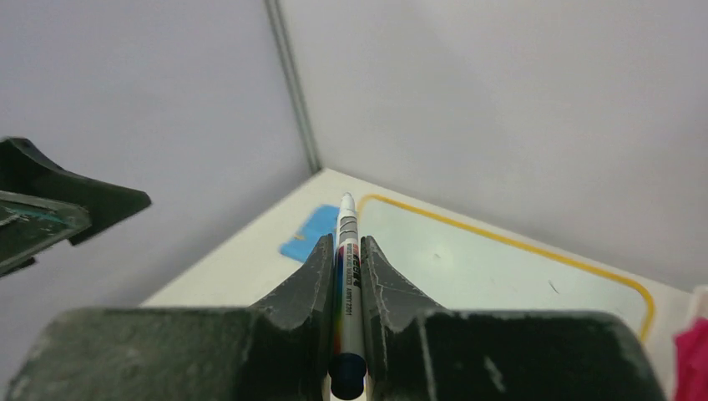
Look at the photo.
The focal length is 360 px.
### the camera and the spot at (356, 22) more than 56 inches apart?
Nope.

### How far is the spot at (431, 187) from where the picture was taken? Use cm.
84.7 centimetres.

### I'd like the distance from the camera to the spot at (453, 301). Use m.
0.434 metres.

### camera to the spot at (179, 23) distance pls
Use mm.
697 millimetres.

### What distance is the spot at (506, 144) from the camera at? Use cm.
66.4 centimetres.

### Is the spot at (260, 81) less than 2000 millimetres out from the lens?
Yep.

